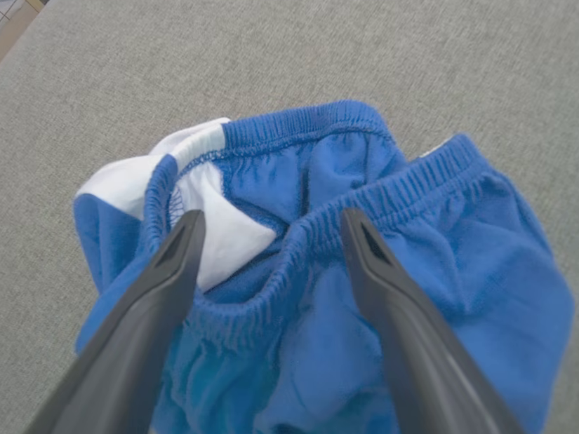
Q1. Check whether the distance from the camera to point (295,167) exceeds 6 cm. (yes/no)
A1. yes

Q2. From this vantage point, how far off is point (239,95)?
A2. From the look of it, point (239,95) is 18.2 cm from the camera.

Q3. How far into the scene is point (177,44), counting from the camera?
A3. From the look of it, point (177,44) is 19.2 cm from the camera.

Q4. Could you tell me how far apart point (368,38) and point (231,42) really are?
A4. Taking depth into account, point (368,38) and point (231,42) are 7.6 cm apart.

Q5. what depth is point (433,59) at
A5. In camera coordinates, point (433,59) has a depth of 17.9 cm.

Q6. Estimate the distance between the camera and point (45,258).
A6. The distance between the camera and point (45,258) comes out to 17.1 cm.

Q7. what is distance of point (231,42) to the camera
A7. The z-distance from the camera to point (231,42) is 18.9 cm.

